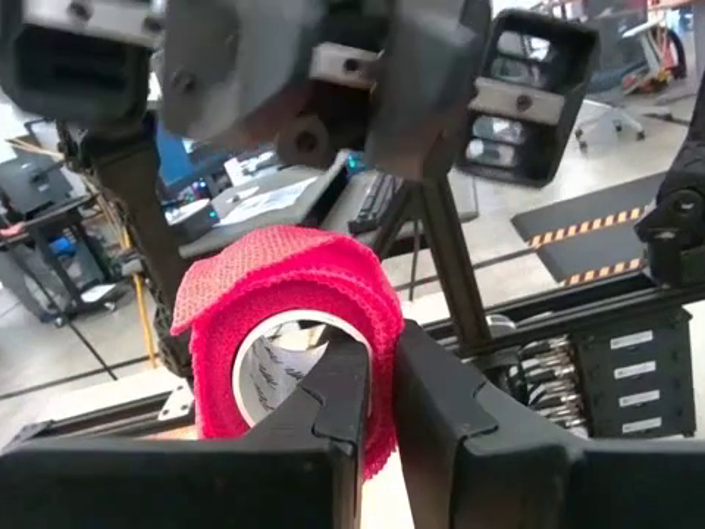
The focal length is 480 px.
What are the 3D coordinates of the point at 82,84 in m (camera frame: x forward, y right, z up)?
(0.147, -0.086, 0.057)

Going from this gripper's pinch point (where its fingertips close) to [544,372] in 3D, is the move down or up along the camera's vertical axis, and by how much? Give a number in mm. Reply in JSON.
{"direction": "down", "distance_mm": 115}

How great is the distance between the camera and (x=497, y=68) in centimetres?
17.2

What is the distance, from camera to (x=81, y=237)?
395.5 cm

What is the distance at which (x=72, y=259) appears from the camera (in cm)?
404.2

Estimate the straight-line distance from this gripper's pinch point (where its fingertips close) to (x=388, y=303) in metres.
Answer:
0.019

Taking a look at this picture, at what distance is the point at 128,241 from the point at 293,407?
516 mm

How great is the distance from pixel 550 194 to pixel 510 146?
3.283m

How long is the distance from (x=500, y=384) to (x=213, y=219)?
30.51 inches

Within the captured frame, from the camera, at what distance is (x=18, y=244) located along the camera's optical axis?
371.4 cm

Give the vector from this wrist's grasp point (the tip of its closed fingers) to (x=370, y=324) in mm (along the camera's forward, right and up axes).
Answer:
(-16, -2, 8)

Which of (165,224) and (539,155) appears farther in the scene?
(165,224)

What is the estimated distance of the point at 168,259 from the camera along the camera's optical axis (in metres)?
0.532

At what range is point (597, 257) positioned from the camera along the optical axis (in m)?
2.324

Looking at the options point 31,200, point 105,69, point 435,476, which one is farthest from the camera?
point 31,200

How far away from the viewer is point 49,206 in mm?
3823

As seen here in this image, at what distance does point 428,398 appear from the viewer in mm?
72

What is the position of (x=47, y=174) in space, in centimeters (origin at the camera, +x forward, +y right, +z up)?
(379.8, -251.6, 74.6)

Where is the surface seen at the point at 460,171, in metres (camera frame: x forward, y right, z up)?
(0.186, 0.042, 0.036)

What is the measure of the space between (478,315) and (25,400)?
341.9 centimetres

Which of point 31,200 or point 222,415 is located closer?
point 222,415

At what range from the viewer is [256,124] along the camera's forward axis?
0.410 ft

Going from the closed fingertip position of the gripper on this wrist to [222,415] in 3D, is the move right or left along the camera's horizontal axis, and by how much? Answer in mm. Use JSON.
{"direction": "left", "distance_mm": 32}

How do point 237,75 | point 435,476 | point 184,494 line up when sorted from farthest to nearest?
point 237,75 → point 435,476 → point 184,494

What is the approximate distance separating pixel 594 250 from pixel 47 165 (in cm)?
404.2

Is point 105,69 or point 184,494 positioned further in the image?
point 105,69

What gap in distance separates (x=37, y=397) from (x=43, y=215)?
1507mm
